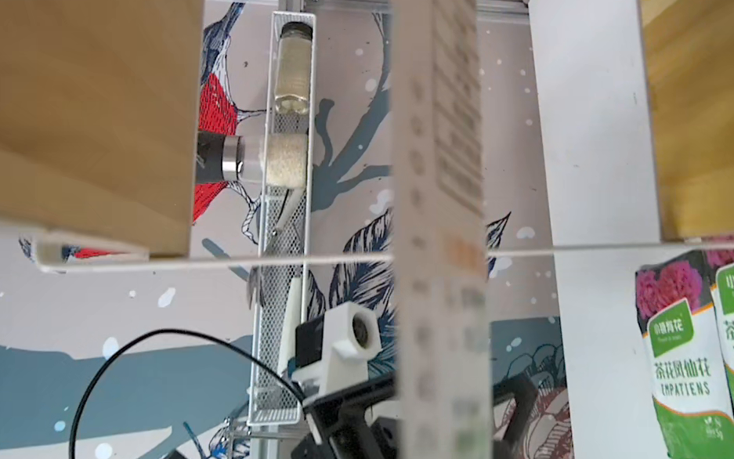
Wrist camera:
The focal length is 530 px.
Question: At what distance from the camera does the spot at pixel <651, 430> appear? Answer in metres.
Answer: 0.462 metres.

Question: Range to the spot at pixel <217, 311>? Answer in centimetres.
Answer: 72.4 centimetres.

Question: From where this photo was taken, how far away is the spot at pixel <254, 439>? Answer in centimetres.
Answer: 66.8 centimetres.

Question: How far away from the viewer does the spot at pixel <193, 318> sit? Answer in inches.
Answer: 28.4 inches.

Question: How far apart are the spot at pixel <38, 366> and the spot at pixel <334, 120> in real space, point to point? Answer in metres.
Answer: 0.438 metres.

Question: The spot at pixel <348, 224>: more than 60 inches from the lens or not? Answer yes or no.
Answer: No.

